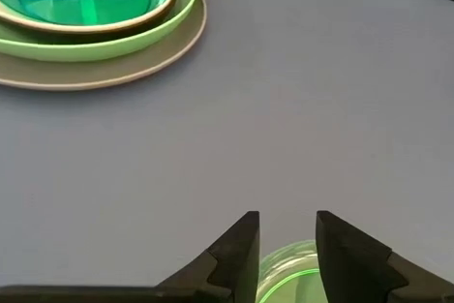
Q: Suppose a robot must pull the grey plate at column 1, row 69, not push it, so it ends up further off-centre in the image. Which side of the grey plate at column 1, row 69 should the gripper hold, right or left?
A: left
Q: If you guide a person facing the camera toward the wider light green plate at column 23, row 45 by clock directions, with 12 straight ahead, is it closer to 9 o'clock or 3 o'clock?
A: 3 o'clock
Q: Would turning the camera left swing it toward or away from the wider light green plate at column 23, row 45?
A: toward
